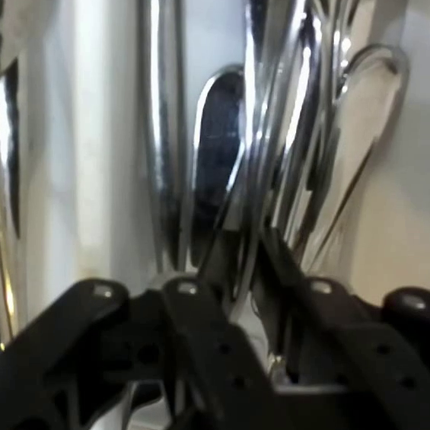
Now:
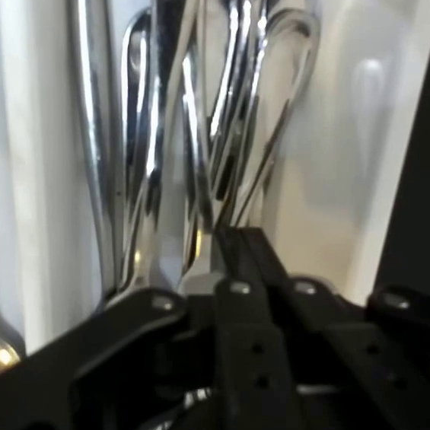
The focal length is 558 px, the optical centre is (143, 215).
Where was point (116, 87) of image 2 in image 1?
[185, 120]
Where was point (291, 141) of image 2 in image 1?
[372, 181]
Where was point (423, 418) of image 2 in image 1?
on the gripper
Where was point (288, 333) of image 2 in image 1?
on the gripper
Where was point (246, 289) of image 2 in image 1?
on the gripper
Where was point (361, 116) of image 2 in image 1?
out of view
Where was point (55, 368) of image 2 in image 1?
on the gripper
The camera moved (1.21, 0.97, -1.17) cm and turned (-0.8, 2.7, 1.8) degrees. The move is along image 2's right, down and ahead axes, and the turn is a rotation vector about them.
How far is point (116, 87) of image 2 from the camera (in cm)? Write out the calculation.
In image 1: (185, 120)
Lens distortion: small
Corrected for the turn = (185, 120) rotated by (0.8, -2.7, -1.8) degrees = (156, 111)
Disparity in x = 156 - 116 = 40 px
Pixels from centre = 156 - 143 = 13 px
Depth = (focal length × move right - pixels from centre × move ahead) / disparity = (558 × 1.21 - 13 × (-1.17)) / 40 = (675.18 - (-15.21)) / 40 = 690.39 / 40 = 17.3 cm
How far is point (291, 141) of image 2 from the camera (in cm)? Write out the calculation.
In image 1: (372, 181)
Lens distortion: small
Corrected for the turn = (372, 181) rotated by (0.8, -2.7, -1.8) degrees = (341, 167)
Disparity in x = 341 - 291 = 50 px
Pixels from centre = 341 - 143 = 198 px
Depth = (focal length × move right - pixels from centre × move ahead) / disparity = (558 × 1.21 - 198 × (-1.17)) / 50 = (675.18 - (-231.66)) / 50 = 906.84 / 50 = 18.1 cm
